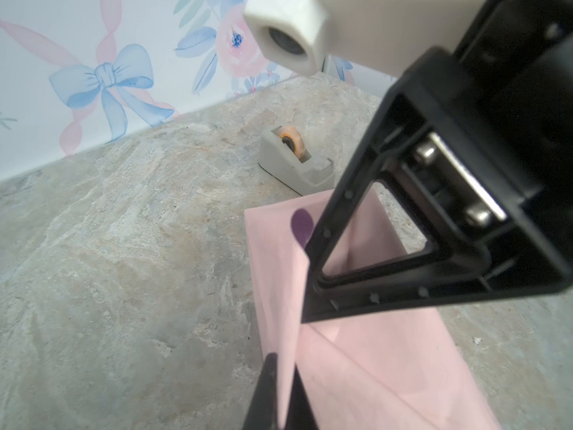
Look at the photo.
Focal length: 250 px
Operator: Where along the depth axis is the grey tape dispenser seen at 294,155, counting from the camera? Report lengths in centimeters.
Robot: Roughly 34.4 cm from the viewpoint.
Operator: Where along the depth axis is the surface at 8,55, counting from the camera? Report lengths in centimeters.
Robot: Roughly 30.3 cm from the viewpoint.
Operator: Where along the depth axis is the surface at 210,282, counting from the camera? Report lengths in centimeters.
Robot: Roughly 25.6 cm from the viewpoint.
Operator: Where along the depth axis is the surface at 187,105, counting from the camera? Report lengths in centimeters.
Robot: Roughly 49.4 cm from the viewpoint.
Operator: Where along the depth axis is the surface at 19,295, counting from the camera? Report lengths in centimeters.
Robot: Roughly 23.4 cm from the viewpoint.
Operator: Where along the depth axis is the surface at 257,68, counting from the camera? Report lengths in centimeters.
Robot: Roughly 57.1 cm from the viewpoint.
